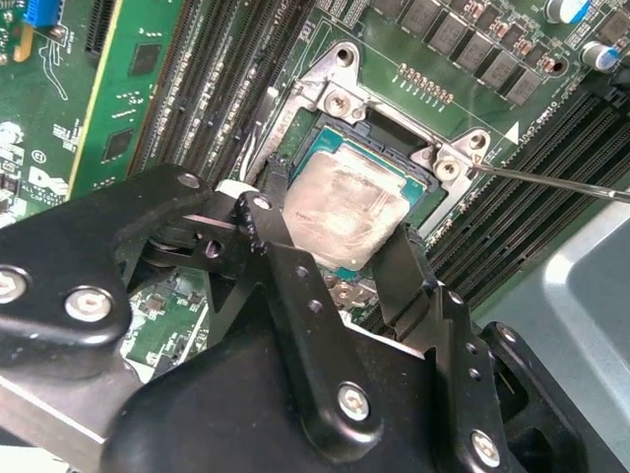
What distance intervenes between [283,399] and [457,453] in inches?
1.18

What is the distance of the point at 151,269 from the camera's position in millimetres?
97

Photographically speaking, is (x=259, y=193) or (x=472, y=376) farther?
(x=259, y=193)

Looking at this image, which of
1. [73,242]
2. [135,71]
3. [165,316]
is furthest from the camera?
[165,316]

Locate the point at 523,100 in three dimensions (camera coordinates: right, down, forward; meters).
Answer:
(0.068, -0.044, 0.126)

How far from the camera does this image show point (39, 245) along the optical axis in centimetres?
6.4

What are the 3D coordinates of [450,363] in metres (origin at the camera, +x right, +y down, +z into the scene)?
(0.030, 0.028, 0.085)

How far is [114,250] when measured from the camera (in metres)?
0.071

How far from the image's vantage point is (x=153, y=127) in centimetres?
13.6

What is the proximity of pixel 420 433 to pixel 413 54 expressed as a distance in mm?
108

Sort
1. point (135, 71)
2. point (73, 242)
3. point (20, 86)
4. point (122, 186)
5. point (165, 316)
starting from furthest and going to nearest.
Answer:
point (165, 316) > point (20, 86) > point (135, 71) > point (122, 186) > point (73, 242)

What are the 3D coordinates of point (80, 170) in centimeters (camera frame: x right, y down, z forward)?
(-6.9, -1.9, 11.4)

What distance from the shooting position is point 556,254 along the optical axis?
165mm

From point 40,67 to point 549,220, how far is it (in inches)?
7.69

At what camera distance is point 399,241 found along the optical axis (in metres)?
0.144

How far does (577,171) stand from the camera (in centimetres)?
14.4

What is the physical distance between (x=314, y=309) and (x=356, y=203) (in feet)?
0.233

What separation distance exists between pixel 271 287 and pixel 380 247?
3.15 inches

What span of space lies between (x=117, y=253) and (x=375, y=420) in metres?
0.054

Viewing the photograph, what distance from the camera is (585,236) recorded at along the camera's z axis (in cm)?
15.9

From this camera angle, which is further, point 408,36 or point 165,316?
point 165,316

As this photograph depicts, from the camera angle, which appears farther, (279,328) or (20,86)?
(20,86)

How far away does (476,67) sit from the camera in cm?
12.3
